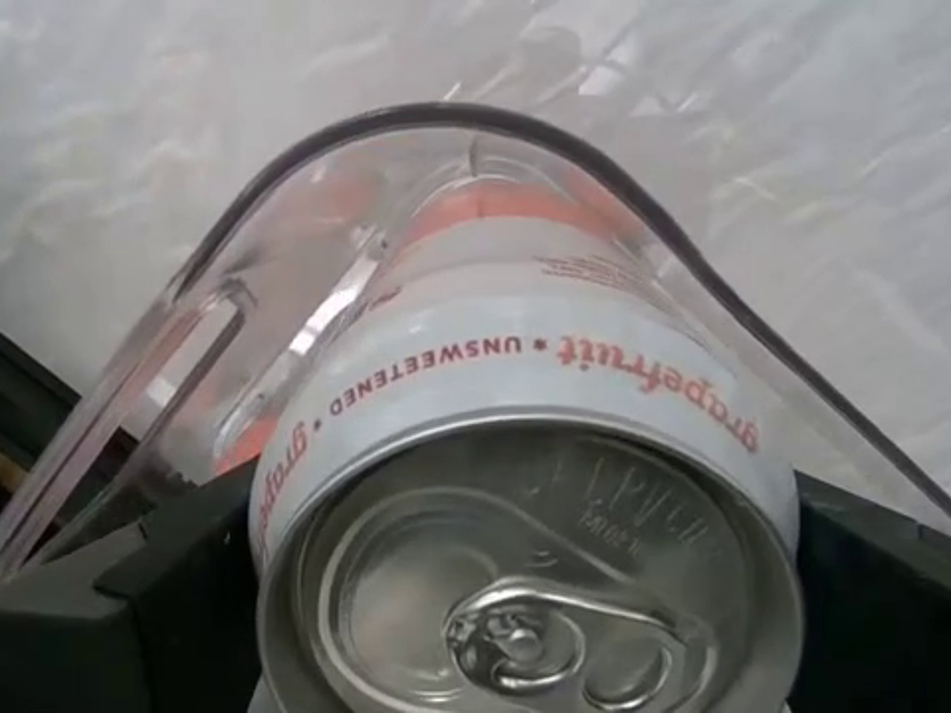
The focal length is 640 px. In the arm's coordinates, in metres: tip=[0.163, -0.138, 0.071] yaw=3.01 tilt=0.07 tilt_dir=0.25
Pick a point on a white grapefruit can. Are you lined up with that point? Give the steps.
White grapefruit can: at (528, 525)
Going straight down, the gripper lands at: (515, 473)
Error right in the image ≈ 0.001 m
Error up in the image ≈ 0.016 m (measured in the arm's xy plane; from this camera angle, the point appears below the landing spot)
Image right, in the arm's axes = (cos(yaw), sin(yaw)) = (cos(3.01), sin(3.01)) = (-0.991, 0.131)
Image up, in the arm's axes = (-sin(yaw), cos(yaw)) = (-0.131, -0.991)
Move = error right · image right + error up · image up = 0.001 · (-0.991, 0.131) + 0.016 · (-0.131, -0.991) = (-0.003, -0.016) m
Target = tip + move = (0.163, -0.138) + (-0.003, -0.016) = (0.160, -0.154) m
Distance to move = √((-0.003)² + (-0.016)²) = 0.016 m
Lined up (within 0.02 m)? 0.016 < 0.02, so yes
